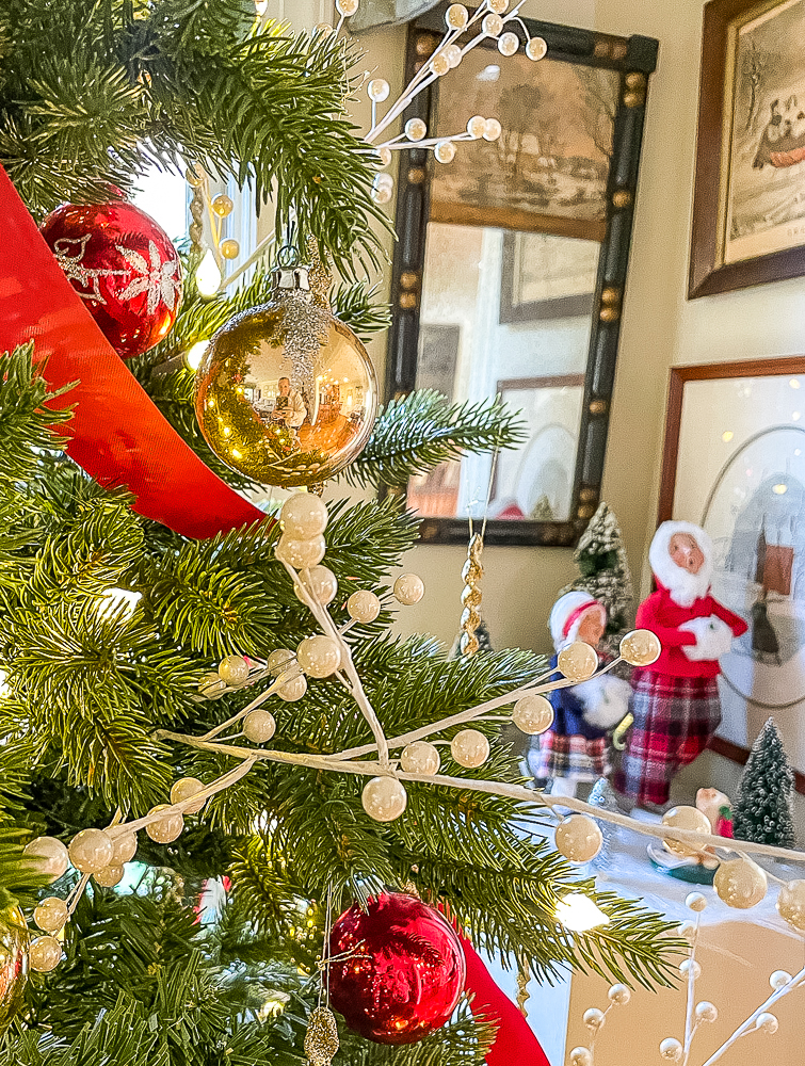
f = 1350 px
### Determine whether the christmas tree located at (766, 793) is located at a distance greater than 0.7 m from the camera.
Yep

### Determine whether the black and gold mirror frame located at (604, 273) is located at a distance greater than 0.81 m from the camera.
Yep

### Determine whether the figurine in red coat located at (679, 665) is located at a distance greater than 1 m from the camera.
Yep

### Determine whether the spot at (803, 102) is located at a distance greater than 0.9 m from the camera.
Yep

### Determine whether the spot at (567, 130) is located at a distance greater than 3 m from the camera.
Nope

